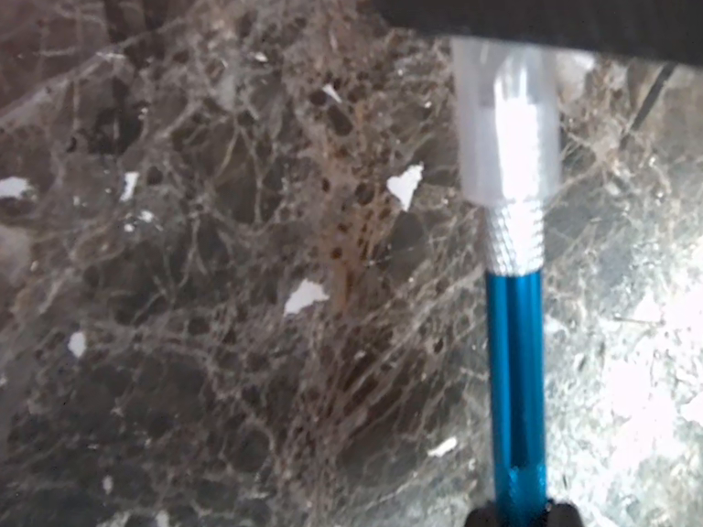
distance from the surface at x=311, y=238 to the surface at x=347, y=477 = 4.6 cm
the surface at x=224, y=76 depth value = 12.4 cm
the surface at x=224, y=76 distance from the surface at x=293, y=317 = 4.5 cm
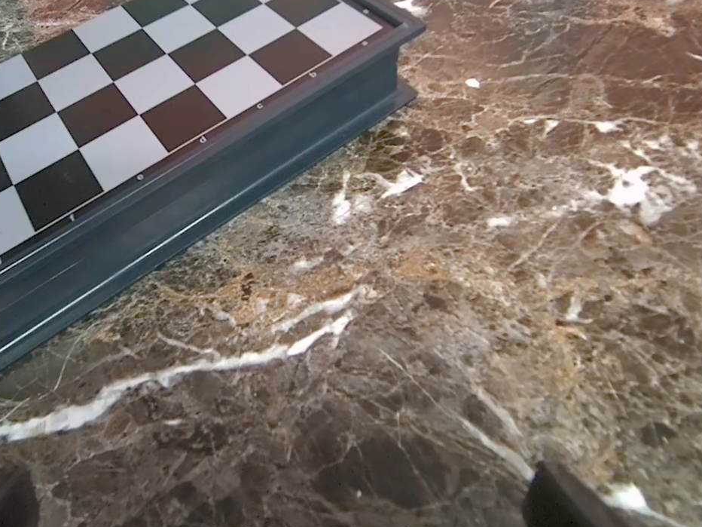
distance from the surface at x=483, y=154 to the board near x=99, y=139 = 16.6 cm
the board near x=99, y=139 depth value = 18.9 cm
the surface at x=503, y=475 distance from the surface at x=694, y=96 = 19.1 cm
